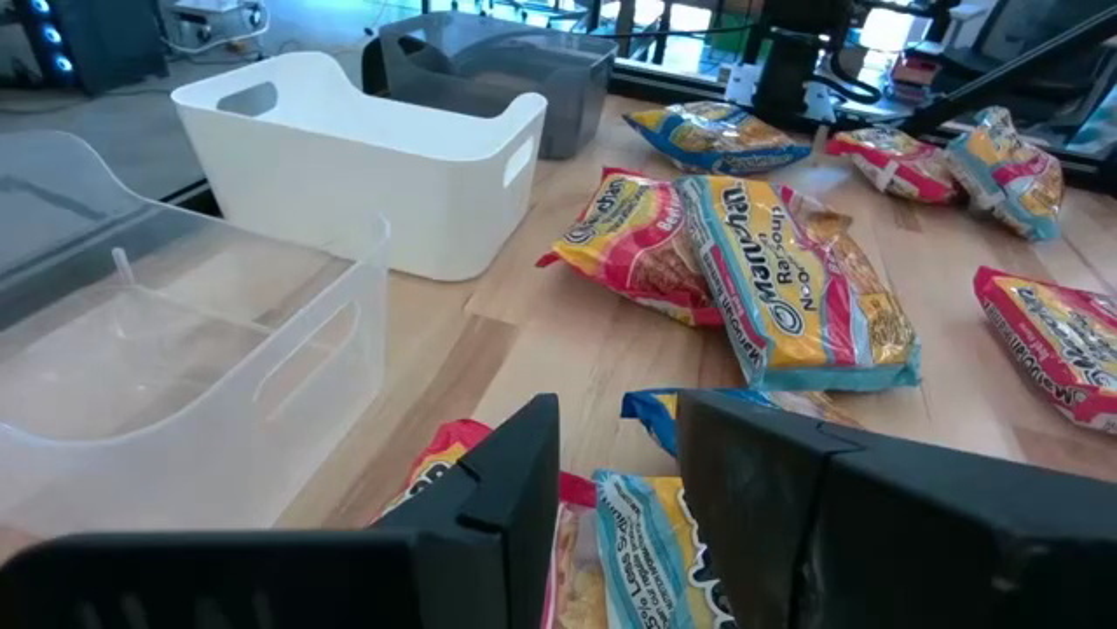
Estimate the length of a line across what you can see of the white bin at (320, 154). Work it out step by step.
True size ≈ 20.1 cm
Opposite edges: (188, 130), (527, 194)
Apparent size = √((527 - 188)² + (194 - 130)²) = 345 px
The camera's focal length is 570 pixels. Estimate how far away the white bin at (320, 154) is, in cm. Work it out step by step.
Distance from the camera = focal length × true size / apparent size = 570 × 20.1 / 345 = 33.2 cm
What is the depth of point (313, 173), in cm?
31.3
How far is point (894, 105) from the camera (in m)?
0.671
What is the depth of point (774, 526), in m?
0.067
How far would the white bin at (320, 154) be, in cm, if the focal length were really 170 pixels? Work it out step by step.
Distance from the camera = focal length × true size / apparent size = 170 × 20.1 / 345 = 9.9 cm
